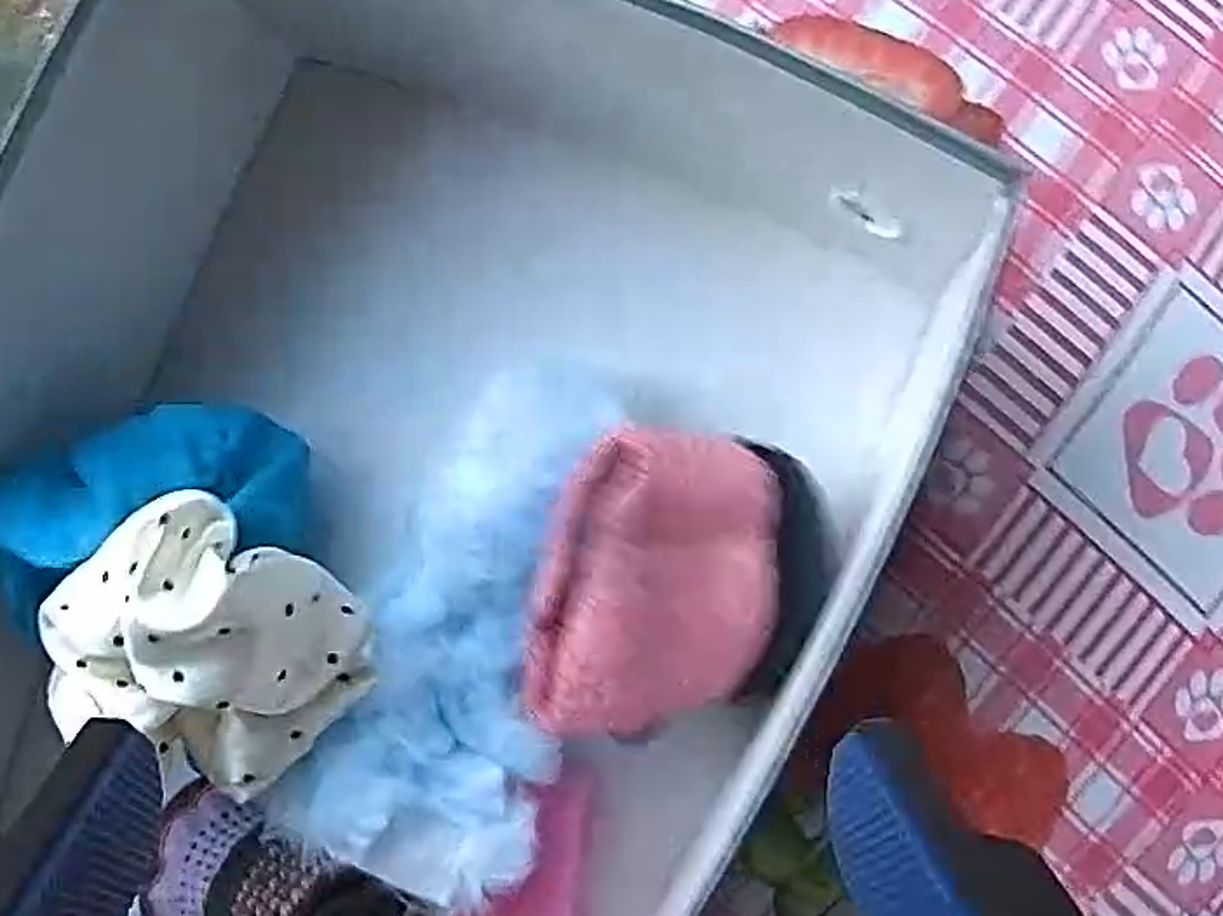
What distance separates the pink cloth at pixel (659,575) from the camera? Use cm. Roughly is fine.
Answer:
21cm
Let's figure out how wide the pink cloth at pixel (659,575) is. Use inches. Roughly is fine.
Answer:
2in
